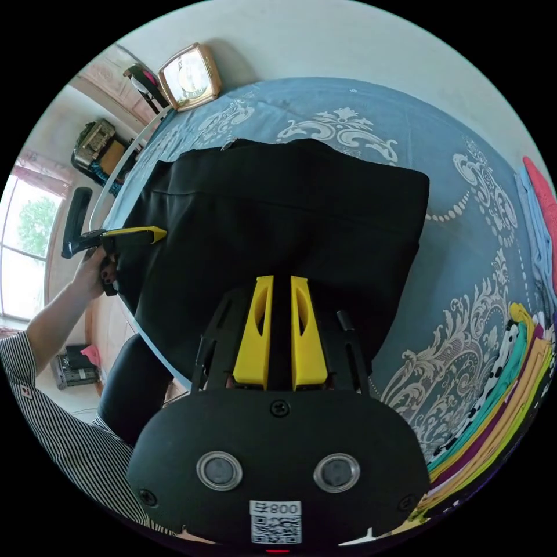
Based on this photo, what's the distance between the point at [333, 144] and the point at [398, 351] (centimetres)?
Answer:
~39.9 centimetres
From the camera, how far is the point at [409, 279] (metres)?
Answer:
~0.194 metres
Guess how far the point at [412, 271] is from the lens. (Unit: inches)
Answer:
~7.4 inches
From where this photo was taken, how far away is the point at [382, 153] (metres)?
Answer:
~0.225 metres
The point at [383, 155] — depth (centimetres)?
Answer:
~22.4 centimetres
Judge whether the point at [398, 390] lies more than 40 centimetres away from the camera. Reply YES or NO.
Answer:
NO
